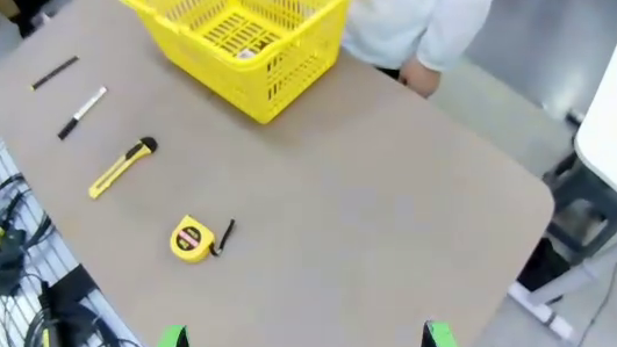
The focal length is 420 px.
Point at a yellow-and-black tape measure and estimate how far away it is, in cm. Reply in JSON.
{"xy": [195, 237], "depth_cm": 59.4}
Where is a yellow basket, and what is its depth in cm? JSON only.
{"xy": [238, 14], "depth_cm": 80.8}
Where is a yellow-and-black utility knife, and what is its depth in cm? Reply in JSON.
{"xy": [122, 166], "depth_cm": 66.8}
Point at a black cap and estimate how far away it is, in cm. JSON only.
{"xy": [84, 110], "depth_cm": 73.5}
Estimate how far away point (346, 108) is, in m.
0.696
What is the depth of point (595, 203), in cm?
116.7
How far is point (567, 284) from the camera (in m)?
1.095
